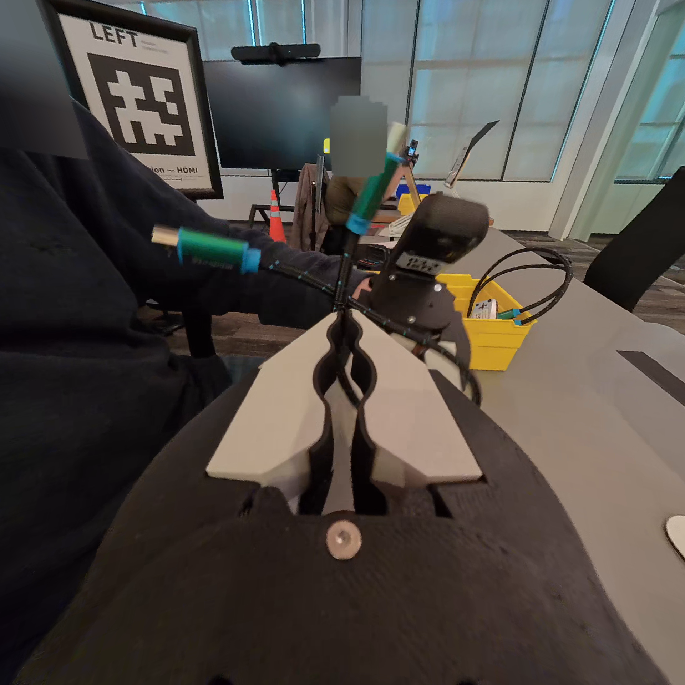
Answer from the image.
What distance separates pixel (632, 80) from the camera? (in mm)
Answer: Its depth is about 3432 mm.
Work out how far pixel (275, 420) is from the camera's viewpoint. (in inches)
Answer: Its depth is about 3.0 in.
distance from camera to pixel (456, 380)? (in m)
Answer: Around 0.214 m.
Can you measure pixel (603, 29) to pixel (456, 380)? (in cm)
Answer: Best guess: 588.8 cm.
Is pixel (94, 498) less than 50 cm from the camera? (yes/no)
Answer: yes
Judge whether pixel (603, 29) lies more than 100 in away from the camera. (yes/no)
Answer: yes
